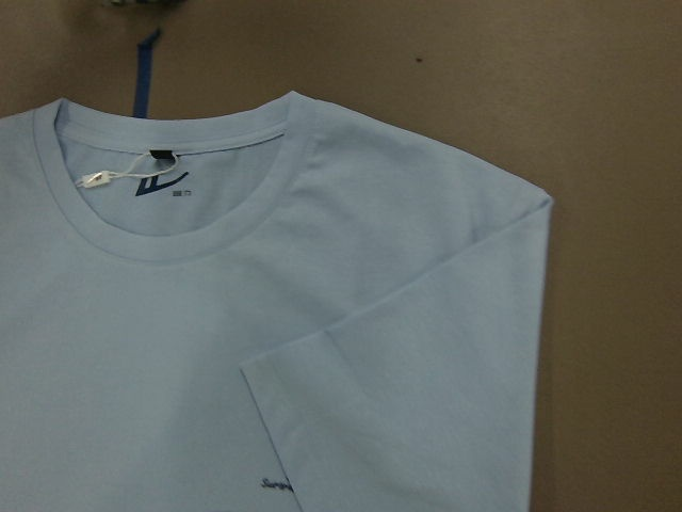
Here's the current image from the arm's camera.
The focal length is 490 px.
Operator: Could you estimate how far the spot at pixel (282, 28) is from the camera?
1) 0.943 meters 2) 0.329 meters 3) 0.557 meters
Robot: 2
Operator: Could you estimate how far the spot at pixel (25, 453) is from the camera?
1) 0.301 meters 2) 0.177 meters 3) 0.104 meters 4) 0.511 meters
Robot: 1
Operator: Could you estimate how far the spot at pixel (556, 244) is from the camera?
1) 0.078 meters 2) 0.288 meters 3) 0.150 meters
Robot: 2
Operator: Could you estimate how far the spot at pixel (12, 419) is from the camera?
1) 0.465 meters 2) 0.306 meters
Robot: 2
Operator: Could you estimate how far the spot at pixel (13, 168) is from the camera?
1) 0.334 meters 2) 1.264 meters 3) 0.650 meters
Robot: 1
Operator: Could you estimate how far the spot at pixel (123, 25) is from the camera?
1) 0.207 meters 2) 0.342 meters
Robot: 2
